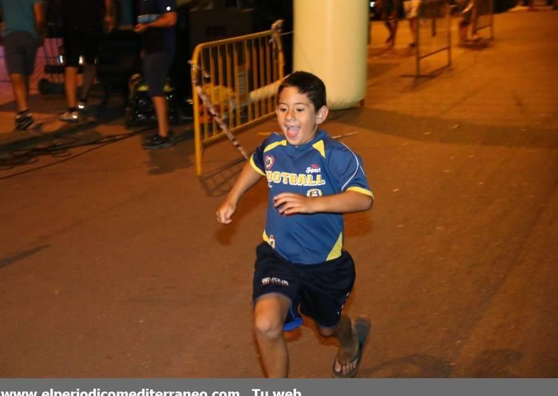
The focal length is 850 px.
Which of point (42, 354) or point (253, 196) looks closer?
point (42, 354)

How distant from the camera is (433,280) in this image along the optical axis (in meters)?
6.00

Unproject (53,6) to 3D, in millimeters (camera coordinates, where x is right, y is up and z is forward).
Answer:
(-3824, 3256, 14488)

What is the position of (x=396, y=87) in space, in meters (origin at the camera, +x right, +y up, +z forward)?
(2.02, 1.90, 14.67)

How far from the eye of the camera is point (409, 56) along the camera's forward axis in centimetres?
1856

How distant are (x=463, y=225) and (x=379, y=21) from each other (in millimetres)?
20185

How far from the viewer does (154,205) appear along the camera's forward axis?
798 centimetres

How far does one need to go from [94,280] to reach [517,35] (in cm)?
1751

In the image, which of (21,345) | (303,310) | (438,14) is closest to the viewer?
(303,310)

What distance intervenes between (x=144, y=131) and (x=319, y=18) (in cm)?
303

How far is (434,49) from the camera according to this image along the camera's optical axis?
18166 mm

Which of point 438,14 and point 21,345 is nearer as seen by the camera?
point 21,345

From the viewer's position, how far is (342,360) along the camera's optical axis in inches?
178

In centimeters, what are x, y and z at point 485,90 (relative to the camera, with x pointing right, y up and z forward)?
(339, 177, 1398)

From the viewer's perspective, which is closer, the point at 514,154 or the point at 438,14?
the point at 514,154

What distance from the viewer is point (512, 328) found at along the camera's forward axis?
519cm

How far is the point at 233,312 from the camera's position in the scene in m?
5.52

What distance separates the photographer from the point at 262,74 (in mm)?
11652

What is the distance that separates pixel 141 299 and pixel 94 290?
0.40 meters

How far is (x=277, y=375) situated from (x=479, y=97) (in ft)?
33.3

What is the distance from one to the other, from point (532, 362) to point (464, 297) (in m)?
0.99

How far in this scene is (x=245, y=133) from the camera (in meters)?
11.1

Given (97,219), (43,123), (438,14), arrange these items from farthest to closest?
(438,14), (43,123), (97,219)
